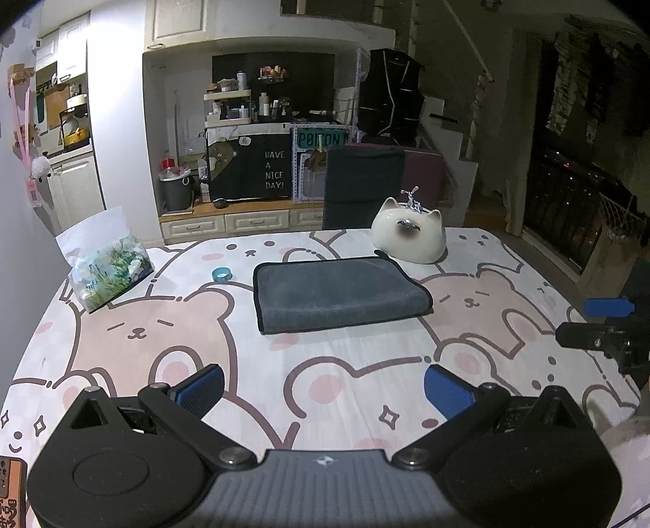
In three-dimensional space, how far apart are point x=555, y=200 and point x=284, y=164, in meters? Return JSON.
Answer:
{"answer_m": 2.58}
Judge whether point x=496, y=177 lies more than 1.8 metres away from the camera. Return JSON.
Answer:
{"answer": true}
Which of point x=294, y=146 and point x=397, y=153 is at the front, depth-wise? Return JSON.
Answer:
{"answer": "point x=397, y=153"}
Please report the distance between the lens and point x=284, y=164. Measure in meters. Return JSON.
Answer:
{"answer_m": 2.05}
